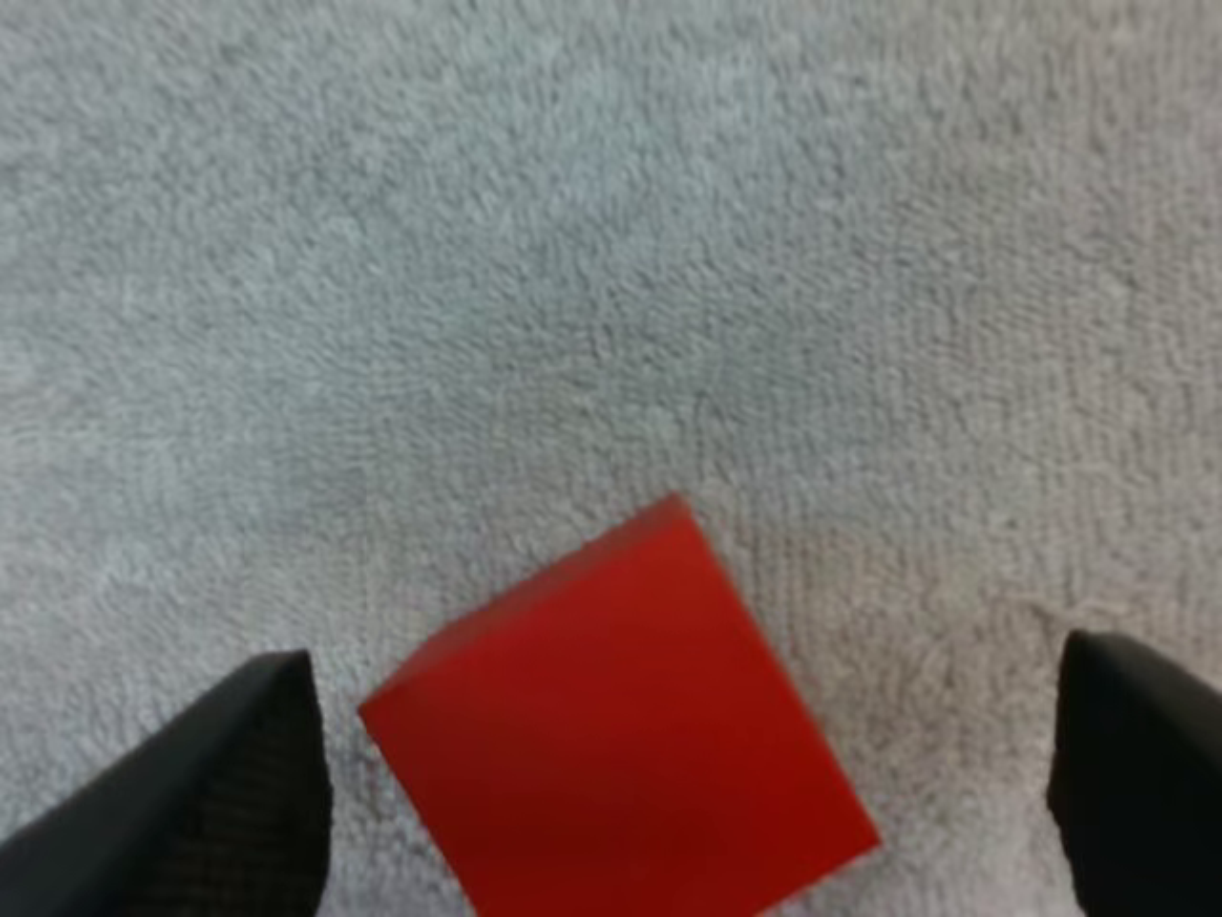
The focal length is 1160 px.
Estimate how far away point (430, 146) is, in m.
0.148
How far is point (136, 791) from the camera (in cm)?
7.8
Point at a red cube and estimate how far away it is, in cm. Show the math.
Location: (604, 749)
Edge pixels: (450, 861), (778, 666)
Apparent size = sqrt((778 - 450)^2 + (861 - 666)^2) = 382 px
True size ≈ 3.7 cm
Depth = focal length * true size / apparent size = 1160 * 3.7 / 382 = 11.2 cm
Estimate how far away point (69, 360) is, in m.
0.148
